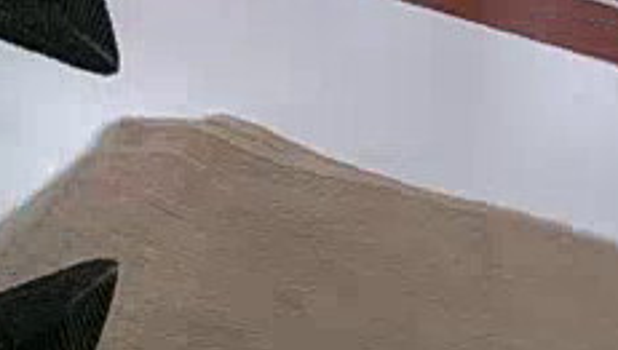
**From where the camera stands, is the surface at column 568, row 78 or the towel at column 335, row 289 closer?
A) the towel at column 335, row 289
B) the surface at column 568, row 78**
A) the towel at column 335, row 289

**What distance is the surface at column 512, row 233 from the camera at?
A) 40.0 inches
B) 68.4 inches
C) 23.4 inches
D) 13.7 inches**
D) 13.7 inches

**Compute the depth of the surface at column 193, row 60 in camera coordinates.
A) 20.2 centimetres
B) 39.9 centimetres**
B) 39.9 centimetres

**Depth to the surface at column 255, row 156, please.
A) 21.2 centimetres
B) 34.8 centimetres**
B) 34.8 centimetres

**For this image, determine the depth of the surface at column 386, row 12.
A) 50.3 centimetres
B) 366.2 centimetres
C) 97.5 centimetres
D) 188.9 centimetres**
A) 50.3 centimetres

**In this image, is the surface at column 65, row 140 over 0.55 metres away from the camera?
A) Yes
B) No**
B) No

